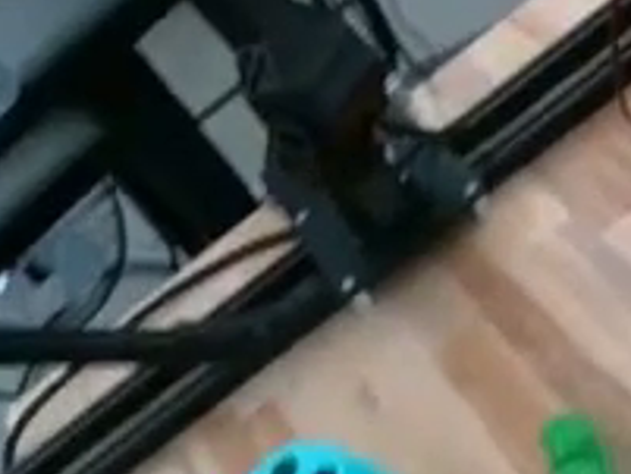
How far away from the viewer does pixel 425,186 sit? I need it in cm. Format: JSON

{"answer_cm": 71.9}

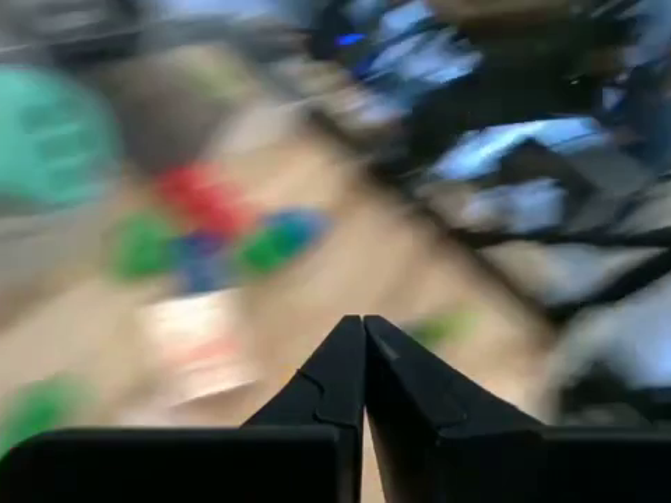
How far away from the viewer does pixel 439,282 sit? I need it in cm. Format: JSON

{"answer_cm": 69.9}

